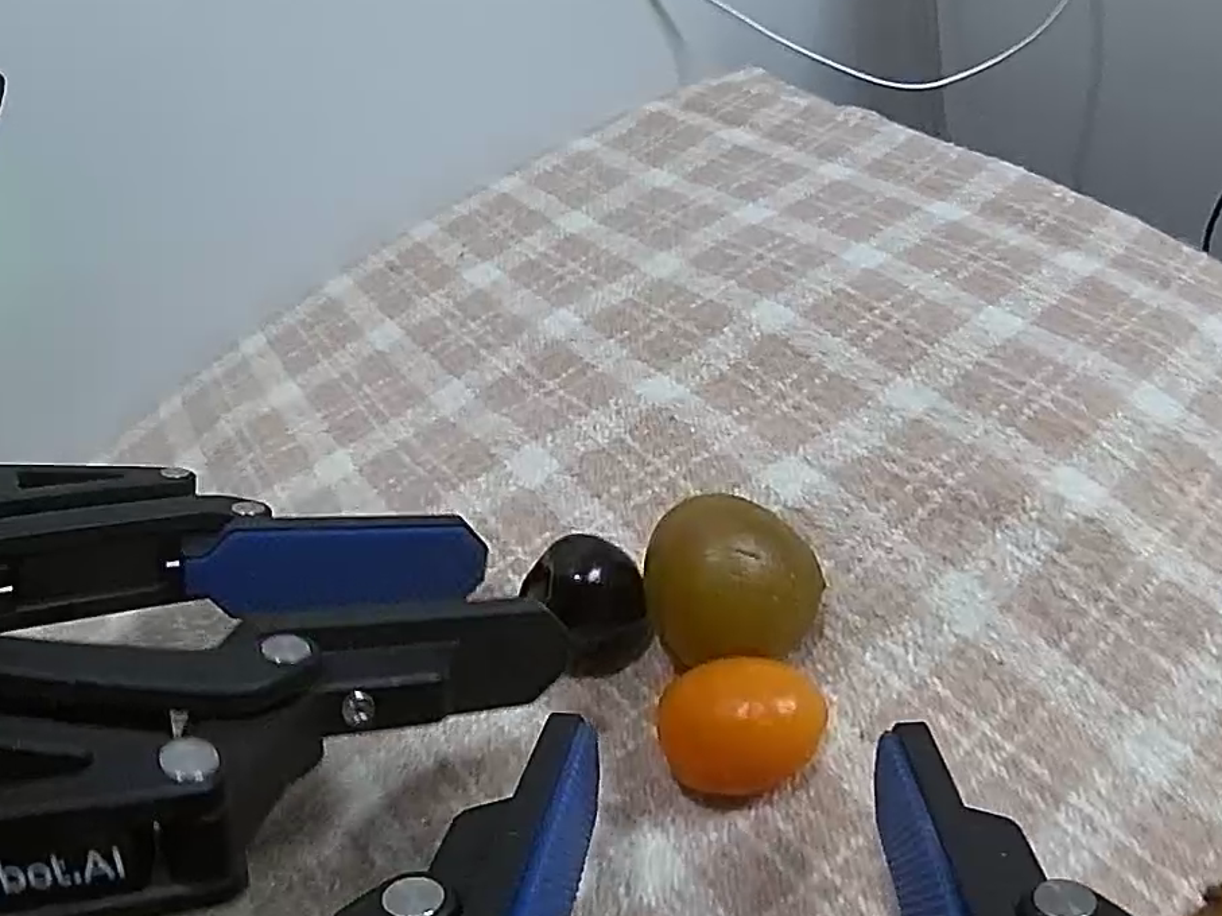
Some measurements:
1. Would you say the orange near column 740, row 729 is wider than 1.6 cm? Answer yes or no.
Yes
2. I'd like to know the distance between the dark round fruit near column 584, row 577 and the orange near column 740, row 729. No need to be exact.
4 cm
